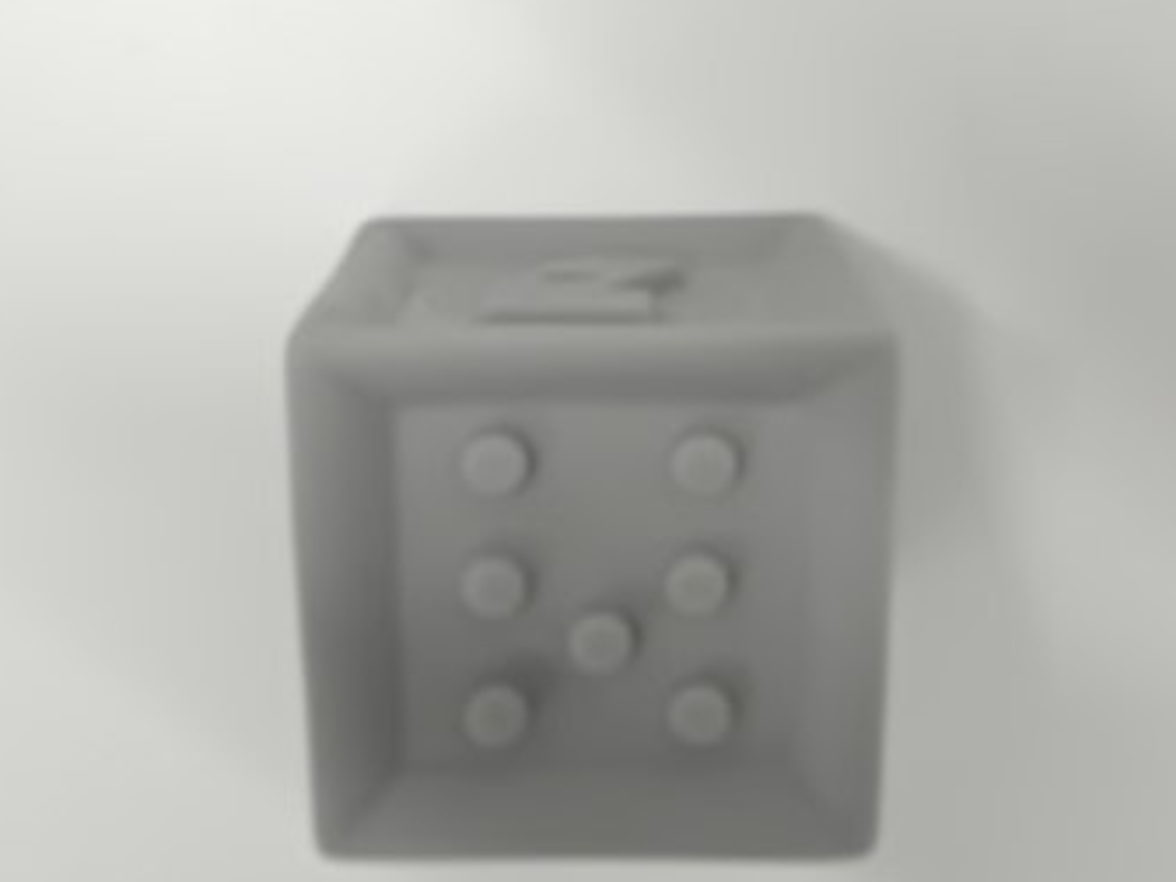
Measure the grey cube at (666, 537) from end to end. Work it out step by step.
Real size ≈ 5.4 cm
Edges: (299, 537), (887, 537)
Size in pixels = 887 - 299 = 588 px
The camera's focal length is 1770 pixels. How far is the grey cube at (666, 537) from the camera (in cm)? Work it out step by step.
Depth = focal length × real size / size in pixels = 1770 × 5.4 / 588 = 16.3 cm
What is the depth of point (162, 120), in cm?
20.4
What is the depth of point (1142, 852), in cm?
23.0
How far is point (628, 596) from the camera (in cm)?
16.8
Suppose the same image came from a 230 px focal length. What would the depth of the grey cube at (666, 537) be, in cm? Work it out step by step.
Depth = focal length × real size / size in pixels = 230 × 5.4 / 588 = 2.1 cm
